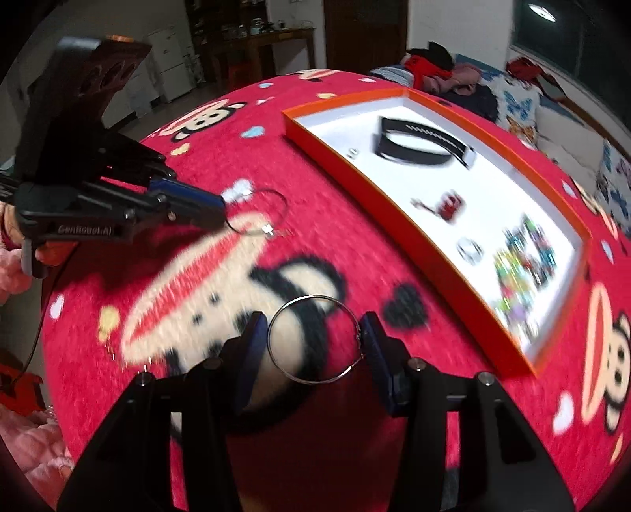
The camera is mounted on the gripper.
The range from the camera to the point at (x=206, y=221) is 15.3 centimeters.
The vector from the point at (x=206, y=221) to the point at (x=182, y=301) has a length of 5.7 centimeters.
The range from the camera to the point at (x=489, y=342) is 10.5 centimeters.
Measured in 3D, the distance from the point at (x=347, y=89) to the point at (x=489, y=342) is 43.2 centimeters.
